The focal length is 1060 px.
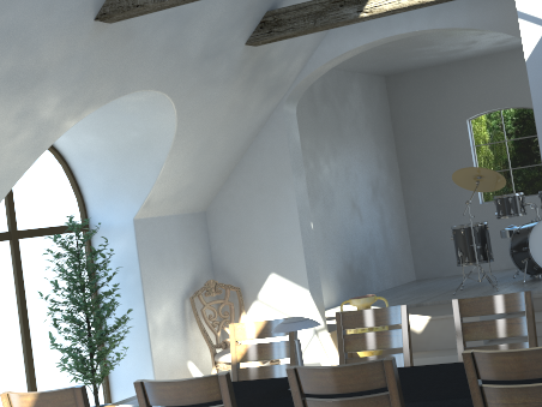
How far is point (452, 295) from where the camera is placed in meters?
11.7

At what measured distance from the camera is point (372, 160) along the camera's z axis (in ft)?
47.2

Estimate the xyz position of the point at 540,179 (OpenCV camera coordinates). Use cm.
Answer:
(366, -32, 1426)

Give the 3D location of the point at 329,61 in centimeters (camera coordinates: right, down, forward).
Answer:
(55, -133, 993)

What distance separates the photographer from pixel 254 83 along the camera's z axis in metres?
9.51

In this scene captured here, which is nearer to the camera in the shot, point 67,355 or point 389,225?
point 67,355

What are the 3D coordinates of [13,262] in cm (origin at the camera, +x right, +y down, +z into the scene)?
(-211, 47, 903)

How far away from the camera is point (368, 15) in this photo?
832 centimetres

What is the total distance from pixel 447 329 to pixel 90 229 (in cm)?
353

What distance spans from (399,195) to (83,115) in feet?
25.8

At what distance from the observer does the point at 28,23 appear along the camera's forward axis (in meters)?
6.70

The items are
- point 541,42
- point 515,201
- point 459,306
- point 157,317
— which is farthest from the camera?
point 515,201

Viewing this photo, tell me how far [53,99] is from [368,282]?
7.06m

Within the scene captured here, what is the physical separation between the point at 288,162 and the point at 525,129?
5.35 metres

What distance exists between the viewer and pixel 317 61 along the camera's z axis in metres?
9.96

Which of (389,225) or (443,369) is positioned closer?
(443,369)

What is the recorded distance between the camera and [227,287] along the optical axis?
34.1ft

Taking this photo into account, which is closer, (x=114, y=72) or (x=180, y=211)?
(x=114, y=72)

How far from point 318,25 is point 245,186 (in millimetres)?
2344

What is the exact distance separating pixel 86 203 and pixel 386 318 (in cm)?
433

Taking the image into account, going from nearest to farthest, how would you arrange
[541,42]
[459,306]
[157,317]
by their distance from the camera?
[459,306]
[541,42]
[157,317]

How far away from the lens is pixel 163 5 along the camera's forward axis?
6975mm

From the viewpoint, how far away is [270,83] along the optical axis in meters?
9.74
